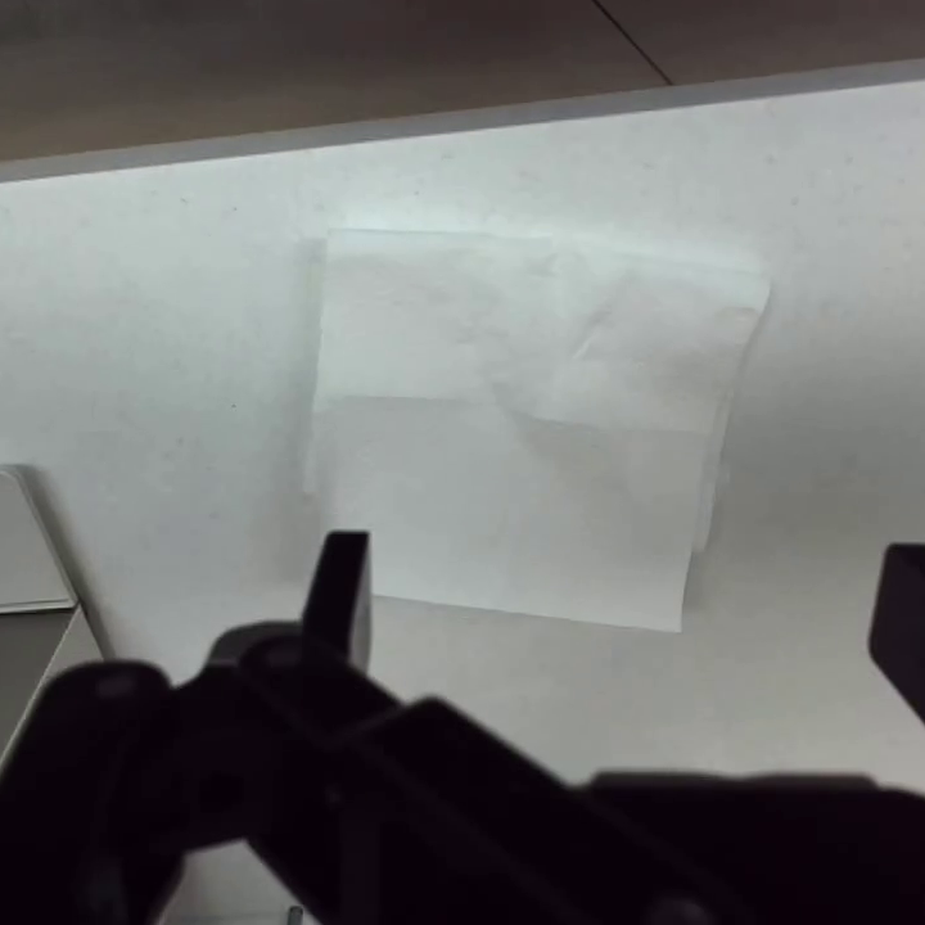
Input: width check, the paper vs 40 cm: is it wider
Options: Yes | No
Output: No
